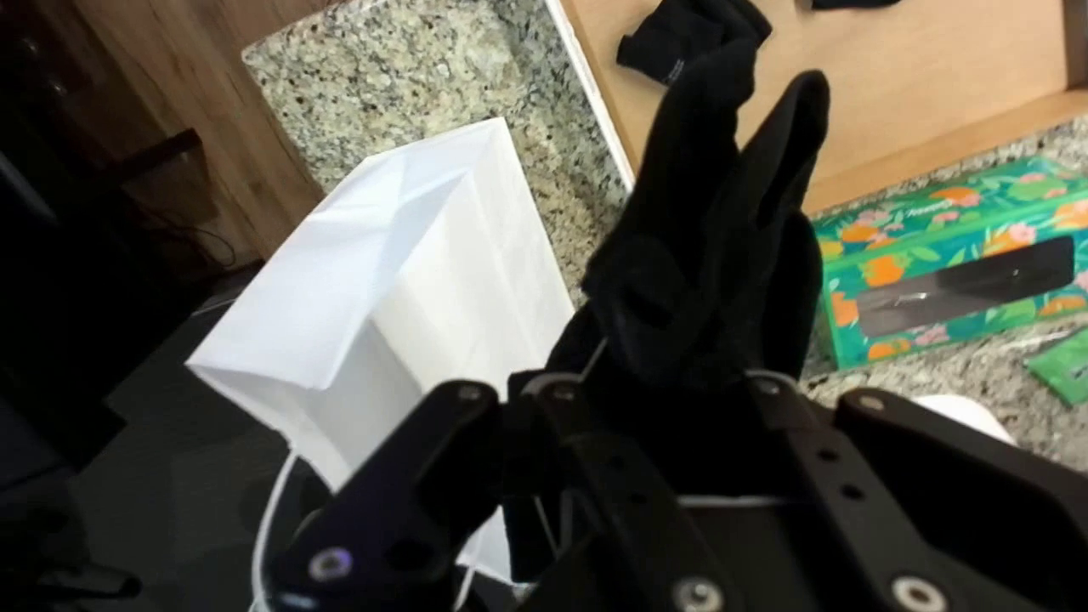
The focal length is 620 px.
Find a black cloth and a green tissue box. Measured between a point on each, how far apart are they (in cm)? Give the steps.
Black cloth: at (689, 26), depth ~ 51.6 cm
Green tissue box: at (957, 260), depth ~ 53.9 cm
Offset across the image ~ 30.5 cm
Depth offset = 53.9 - 51.6 = 2.3 cm
Straight-line distance = sqrt(offset across the image**2 + depth offset**2) = sqrt(30.5**2 + 2.3**2) = 30.6 cm
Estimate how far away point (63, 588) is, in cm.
249.6
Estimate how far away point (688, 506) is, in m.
0.095
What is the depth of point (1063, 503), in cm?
9.3
